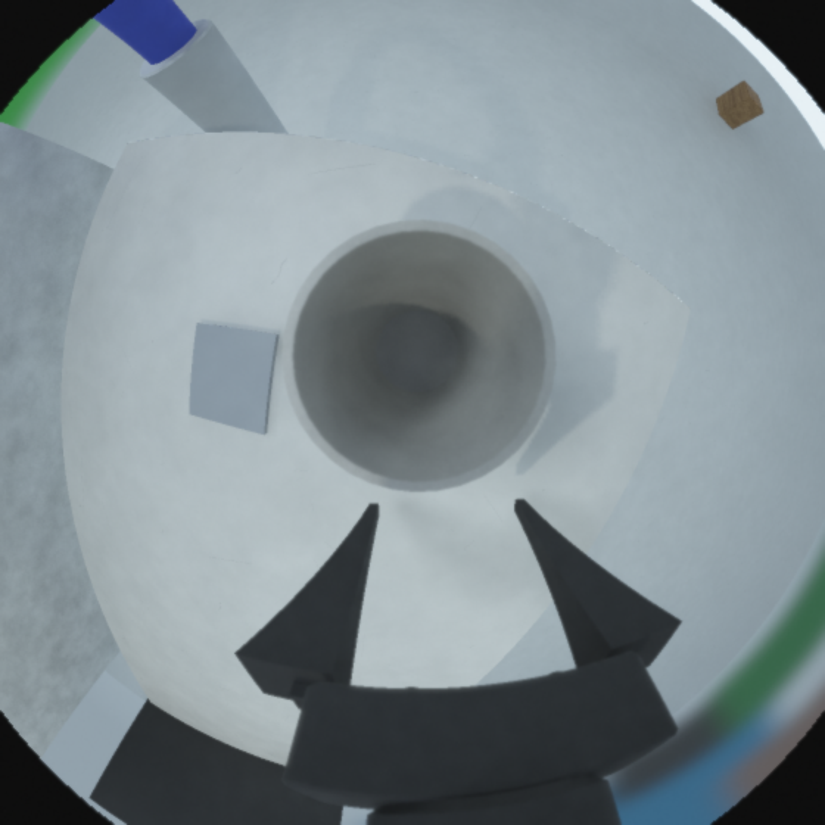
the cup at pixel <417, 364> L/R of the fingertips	Left
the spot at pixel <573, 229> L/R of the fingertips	Right
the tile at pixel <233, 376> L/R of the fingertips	Left
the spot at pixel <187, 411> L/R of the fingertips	Left
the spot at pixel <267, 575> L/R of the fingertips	Left
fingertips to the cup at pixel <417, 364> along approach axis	2.0 centimetres
